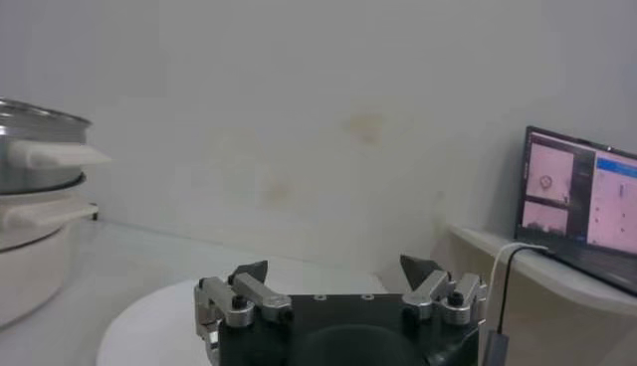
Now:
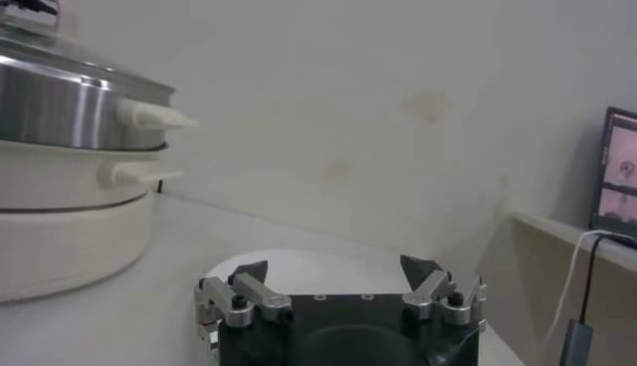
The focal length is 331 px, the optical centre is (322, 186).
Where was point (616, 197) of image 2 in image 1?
[537, 209]
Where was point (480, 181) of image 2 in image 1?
[417, 197]
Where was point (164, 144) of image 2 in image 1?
[80, 178]
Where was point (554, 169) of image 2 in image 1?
[485, 184]
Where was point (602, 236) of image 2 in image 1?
[521, 247]
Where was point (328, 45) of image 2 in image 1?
[266, 70]
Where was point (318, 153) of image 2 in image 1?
[260, 176]
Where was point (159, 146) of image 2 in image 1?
[73, 182]
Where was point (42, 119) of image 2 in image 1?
out of view
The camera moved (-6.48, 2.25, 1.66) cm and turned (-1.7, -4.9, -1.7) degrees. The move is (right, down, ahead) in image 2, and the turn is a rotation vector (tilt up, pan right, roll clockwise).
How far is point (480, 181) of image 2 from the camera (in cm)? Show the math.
In image 1: (417, 197)
Lens distortion: small
Corrected for the turn = (417, 197) rotated by (1.7, 4.9, 1.7) degrees = (448, 191)
Disparity in x = 448 - 480 = -32 px
Pixels from centre = 448 - 322 = 126 px
Depth = (focal length * move right - pixels from centre * move ahead) / disparity = (331 * (-6.48) - 126 * 1.66) / (-32) = (-2144.88 - 209.16) / (-32) = -2354.04 / (-32) = 73.6 cm
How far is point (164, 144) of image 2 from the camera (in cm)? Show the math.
In image 1: (80, 178)
Lens distortion: small
Corrected for the turn = (80, 178) rotated by (1.7, 4.9, 1.7) degrees = (121, 162)
Disparity in x = 121 - 164 = -43 px
Pixels from centre = 121 - 322 = -201 px
Depth = (focal length * move right - pixels from centre * move ahead) / disparity = (331 * (-6.48) - (-201) * 1.66) / (-43) = (-2144.88 - (-333.66)) / (-43) = -1811.22 / (-43) = 42.1 cm
